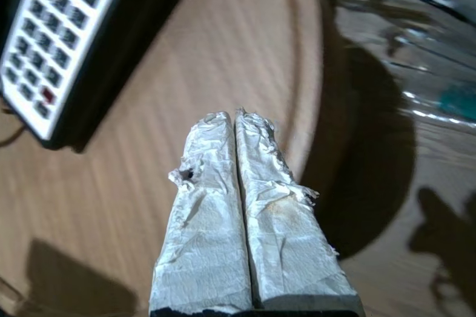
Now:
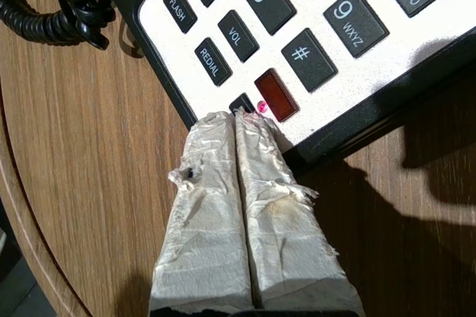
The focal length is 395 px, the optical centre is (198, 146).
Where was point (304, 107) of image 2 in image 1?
[58, 94]
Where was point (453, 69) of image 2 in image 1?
[87, 60]
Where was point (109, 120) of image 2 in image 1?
[5, 155]
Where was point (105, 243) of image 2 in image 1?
[12, 233]
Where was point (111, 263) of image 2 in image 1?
[17, 244]
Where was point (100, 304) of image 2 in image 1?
[15, 276]
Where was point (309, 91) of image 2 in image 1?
[57, 86]
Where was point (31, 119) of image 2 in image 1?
out of view
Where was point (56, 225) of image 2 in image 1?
out of view
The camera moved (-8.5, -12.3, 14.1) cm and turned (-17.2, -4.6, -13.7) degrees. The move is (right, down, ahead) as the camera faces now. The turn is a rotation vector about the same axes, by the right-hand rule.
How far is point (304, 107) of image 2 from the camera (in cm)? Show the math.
Match in image 1: (58, 94)
Lens distortion: small
Corrected for the turn = (58, 94) rotated by (17.2, 4.6, 13.7) degrees = (113, -63)
Shift in x = 113 - 304 = -191 px
Pixels from centre = 113 - 198 = -85 px
Depth = (focal length * move right - pixels from centre * move ahead) / shift = (395 * (-8.5) - (-85) * 14.1) / (-191) = (-3357.5 - (-1198.5)) / (-191) = -2159 / (-191) = 11.3 cm
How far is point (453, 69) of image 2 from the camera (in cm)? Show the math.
Match in image 1: (87, 60)
Lens distortion: small
Corrected for the turn = (87, 60) rotated by (17.2, 4.6, 13.7) degrees = (149, -97)
Shift in x = 149 - 453 = -304 px
Pixels from centre = 149 - 198 = -49 px
Depth = (focal length * move right - pixels from centre * move ahead) / shift = (395 * (-8.5) - (-49) * 14.1) / (-304) = (-3357.5 - (-690.9)) / (-304) = -2666.6 / (-304) = 8.8 cm
